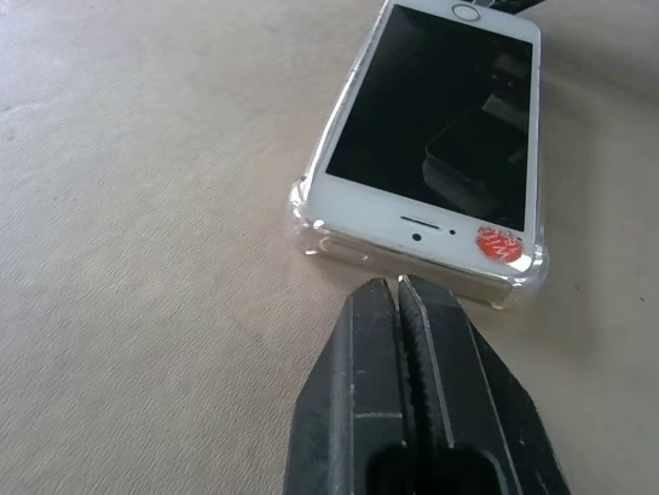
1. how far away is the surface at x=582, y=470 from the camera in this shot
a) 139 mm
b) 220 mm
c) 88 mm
c) 88 mm
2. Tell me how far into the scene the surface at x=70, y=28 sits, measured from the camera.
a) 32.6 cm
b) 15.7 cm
b) 15.7 cm
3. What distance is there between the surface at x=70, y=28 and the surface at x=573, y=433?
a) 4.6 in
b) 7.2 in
b) 7.2 in
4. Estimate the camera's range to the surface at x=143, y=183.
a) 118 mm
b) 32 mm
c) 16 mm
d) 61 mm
a) 118 mm
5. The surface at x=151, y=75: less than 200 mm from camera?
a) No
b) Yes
b) Yes
